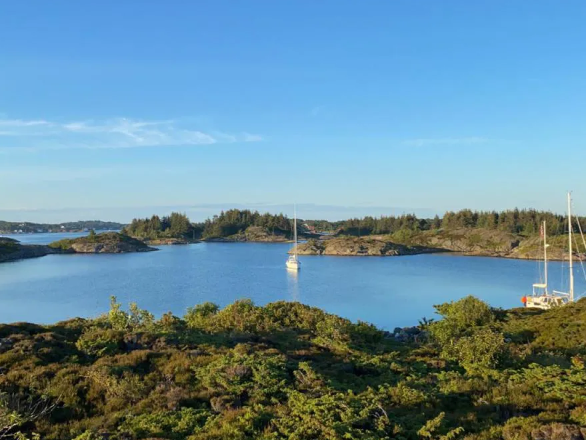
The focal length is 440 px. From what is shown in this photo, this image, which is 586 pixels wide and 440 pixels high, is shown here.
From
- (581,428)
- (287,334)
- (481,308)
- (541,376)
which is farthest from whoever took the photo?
(481,308)

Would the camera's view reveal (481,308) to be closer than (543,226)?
Yes

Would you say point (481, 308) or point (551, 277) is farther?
point (551, 277)

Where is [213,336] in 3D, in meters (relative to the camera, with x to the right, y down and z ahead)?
(-2.88, 4.16, 15.61)

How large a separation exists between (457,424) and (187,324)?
1418 centimetres

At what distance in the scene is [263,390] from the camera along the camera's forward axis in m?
9.67

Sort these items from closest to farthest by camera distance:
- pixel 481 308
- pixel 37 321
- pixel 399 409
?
pixel 399 409 < pixel 481 308 < pixel 37 321

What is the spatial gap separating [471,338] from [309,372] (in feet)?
19.4

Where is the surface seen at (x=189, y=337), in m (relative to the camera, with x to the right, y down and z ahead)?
(-3.49, 3.93, 14.53)

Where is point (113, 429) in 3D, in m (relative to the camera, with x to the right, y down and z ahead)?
(-3.28, 3.82, 7.79)

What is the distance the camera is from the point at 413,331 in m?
25.2

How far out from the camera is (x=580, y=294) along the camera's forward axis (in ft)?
172

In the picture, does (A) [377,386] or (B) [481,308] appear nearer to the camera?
(A) [377,386]

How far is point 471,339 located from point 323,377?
551 cm

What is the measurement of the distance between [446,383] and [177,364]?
6.65 m

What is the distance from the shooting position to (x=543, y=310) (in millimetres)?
29320

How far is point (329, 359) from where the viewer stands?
43.6 ft

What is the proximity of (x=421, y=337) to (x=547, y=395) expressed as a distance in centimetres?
1194

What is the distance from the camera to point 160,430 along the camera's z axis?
7.73 m

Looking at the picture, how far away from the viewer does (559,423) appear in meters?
7.81

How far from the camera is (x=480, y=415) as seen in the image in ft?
28.6

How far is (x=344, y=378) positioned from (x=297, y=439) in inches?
167

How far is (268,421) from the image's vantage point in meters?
8.17
